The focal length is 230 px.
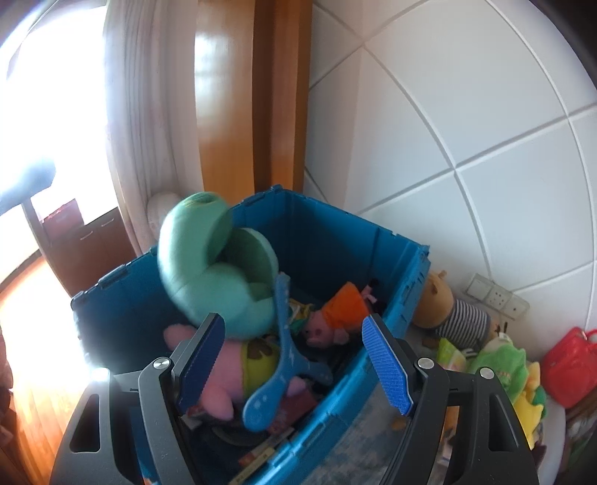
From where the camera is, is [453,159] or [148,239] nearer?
[453,159]

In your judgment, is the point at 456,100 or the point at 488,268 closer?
the point at 456,100

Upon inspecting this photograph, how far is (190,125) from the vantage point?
984 mm

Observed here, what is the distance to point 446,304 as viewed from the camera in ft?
1.699

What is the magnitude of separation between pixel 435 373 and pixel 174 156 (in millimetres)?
1545

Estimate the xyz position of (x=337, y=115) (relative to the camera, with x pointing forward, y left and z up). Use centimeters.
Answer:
(57.3, -12.6, 40.3)

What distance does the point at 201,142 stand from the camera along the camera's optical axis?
747 mm

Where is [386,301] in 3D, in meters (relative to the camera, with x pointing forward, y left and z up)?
(0.511, -0.221, -0.113)

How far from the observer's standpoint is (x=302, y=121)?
0.574 m

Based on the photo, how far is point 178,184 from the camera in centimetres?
132.7

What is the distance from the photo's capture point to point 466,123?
0.373m

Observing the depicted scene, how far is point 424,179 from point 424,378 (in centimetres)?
60.4

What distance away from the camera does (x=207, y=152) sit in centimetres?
75.7

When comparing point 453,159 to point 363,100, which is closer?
point 453,159

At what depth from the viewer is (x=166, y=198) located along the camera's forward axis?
1166 mm

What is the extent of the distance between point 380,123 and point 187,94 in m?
0.993

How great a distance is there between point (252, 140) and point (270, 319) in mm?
514

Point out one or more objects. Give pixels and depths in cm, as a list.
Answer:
- striped bear (452,310): 52.0 cm
